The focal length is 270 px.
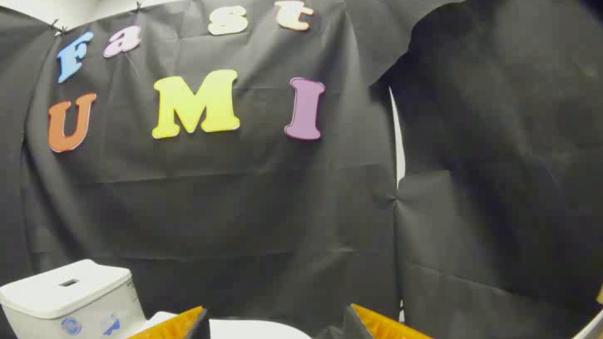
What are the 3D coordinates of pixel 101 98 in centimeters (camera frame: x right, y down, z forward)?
(-102.1, -48.3, 106.5)

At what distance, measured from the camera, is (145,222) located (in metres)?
1.050

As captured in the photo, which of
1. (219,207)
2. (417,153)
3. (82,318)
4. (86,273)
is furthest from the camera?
(219,207)

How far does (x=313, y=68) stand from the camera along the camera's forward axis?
47.03 inches

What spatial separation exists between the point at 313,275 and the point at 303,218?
0.304 meters

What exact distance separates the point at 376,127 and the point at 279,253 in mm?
744

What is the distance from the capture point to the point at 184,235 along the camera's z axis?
1065 millimetres

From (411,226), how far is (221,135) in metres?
0.879

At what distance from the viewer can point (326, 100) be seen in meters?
1.182

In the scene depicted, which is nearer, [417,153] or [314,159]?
[417,153]

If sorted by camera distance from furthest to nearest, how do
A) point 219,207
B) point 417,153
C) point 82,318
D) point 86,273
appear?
1. point 219,207
2. point 417,153
3. point 86,273
4. point 82,318

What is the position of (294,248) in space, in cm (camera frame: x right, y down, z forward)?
(-2.6, 39.3, 111.7)

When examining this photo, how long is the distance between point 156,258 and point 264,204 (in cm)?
58.9

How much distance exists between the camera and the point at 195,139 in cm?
109.5

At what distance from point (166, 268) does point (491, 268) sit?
4.183 ft

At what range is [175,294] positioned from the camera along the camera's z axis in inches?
40.35

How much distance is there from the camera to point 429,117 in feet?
2.695

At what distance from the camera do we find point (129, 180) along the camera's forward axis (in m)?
1.054

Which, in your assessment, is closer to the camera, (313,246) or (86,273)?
(86,273)

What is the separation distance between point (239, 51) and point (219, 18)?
1.047 feet

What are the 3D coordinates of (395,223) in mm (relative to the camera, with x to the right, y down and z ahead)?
(389, 240, 1031)

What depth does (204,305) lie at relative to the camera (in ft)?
3.404

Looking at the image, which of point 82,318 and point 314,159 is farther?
point 314,159
